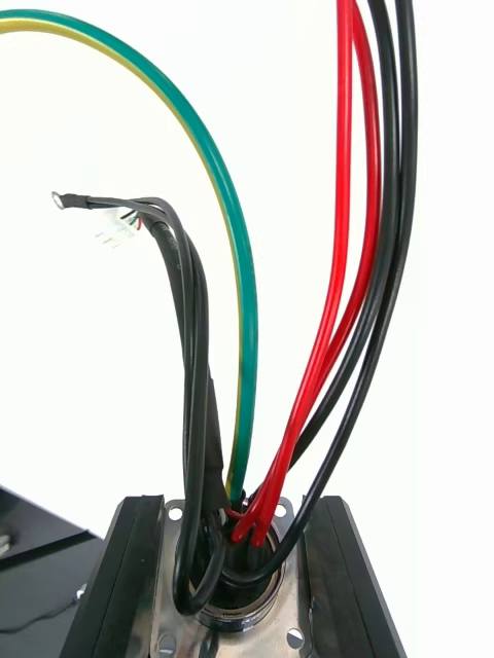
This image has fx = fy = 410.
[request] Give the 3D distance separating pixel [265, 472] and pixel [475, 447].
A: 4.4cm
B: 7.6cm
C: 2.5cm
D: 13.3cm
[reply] D
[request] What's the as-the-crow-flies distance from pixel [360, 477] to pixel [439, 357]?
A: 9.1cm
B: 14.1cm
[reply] A
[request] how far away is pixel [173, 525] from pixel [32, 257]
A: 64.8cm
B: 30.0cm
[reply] B
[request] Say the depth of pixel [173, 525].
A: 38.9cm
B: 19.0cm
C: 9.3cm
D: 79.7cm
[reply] C
